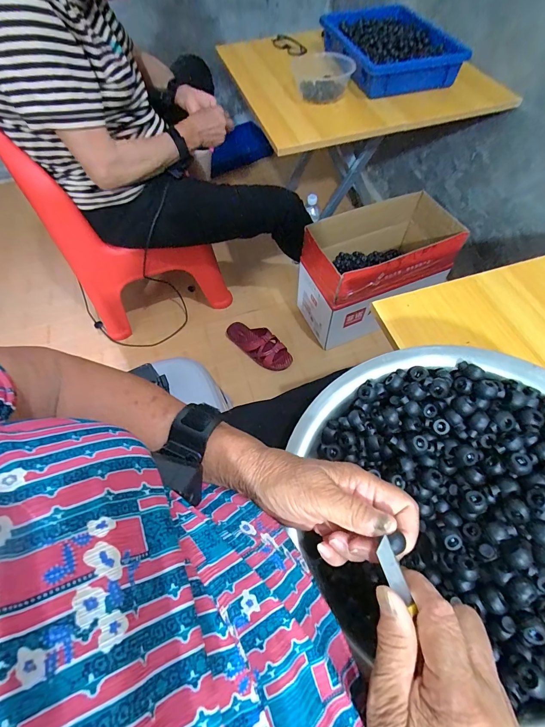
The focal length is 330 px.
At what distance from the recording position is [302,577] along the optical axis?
0.772 feet

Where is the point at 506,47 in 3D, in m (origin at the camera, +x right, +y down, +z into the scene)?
(0.581, -0.782, 0.812)

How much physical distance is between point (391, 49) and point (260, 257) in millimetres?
677

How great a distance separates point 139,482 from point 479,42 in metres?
1.298

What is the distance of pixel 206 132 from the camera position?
2.515 feet

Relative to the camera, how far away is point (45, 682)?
11.5 cm

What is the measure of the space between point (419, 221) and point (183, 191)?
70.4 centimetres

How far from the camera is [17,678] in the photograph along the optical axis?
0.356 ft

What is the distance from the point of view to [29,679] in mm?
112

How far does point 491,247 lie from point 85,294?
120.1cm

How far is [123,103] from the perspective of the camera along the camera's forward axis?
2.226 feet

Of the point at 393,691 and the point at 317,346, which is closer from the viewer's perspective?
the point at 393,691

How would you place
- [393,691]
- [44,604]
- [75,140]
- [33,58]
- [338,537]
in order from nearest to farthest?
1. [44,604]
2. [393,691]
3. [338,537]
4. [33,58]
5. [75,140]

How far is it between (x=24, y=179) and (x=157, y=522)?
85.5cm

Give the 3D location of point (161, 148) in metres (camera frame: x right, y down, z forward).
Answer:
(-0.237, -0.459, 0.700)

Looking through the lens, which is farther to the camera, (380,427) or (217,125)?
(217,125)

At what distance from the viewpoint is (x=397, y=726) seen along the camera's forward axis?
0.587 ft

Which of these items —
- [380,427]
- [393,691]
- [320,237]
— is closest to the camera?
[393,691]

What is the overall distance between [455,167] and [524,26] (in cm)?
30.3

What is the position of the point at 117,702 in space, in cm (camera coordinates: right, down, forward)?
(-5.6, 12.3, 11.8)

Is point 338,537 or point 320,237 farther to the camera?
point 320,237

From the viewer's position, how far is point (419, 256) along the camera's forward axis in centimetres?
82.5

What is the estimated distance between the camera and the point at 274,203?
0.821 metres
